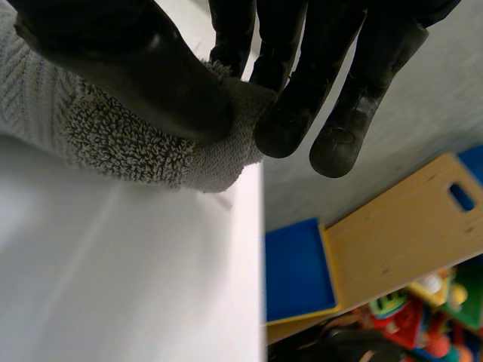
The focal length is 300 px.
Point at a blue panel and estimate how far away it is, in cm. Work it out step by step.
Position in the image: (298, 272)
Edge pixels: (283, 227), (302, 314)
Apparent span = √((302 − 283)² + (314 − 227)²) = 89 px
True span ≈ 29.3 cm
Distance = focal length × true span / apparent span = 300 × 29.3 / 89 = 98.8 cm
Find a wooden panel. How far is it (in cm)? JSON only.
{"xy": [392, 234], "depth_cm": 81.2}
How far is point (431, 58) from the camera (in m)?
0.657
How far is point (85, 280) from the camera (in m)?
0.168
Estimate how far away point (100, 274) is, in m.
0.175
